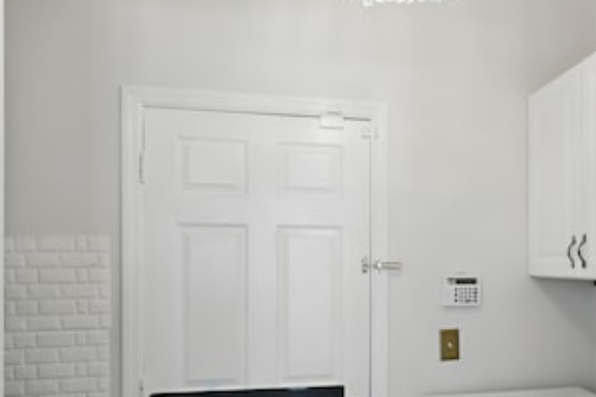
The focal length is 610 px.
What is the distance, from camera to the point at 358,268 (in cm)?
223

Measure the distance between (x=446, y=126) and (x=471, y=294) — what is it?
0.66 m

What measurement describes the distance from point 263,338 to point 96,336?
21.2 inches

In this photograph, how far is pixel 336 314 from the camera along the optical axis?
87.0 inches

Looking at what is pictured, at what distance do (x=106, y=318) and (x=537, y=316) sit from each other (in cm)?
158

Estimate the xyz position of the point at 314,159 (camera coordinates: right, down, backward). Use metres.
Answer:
(0.07, -0.13, -2.26)

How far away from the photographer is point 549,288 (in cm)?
229

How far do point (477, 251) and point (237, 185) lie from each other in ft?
3.07

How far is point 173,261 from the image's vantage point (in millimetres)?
2172

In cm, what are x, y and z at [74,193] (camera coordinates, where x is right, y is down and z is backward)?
(-71, 0, -217)

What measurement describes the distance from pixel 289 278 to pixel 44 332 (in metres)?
0.80

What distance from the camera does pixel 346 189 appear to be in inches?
89.1

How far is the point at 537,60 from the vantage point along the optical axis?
2.39 meters

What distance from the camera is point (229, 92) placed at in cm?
226

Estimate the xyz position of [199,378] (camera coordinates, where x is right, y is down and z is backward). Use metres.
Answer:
(-0.33, 0.63, -2.14)

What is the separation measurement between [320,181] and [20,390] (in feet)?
3.92

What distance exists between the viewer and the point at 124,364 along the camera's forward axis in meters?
2.11

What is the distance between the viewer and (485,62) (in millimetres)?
2370
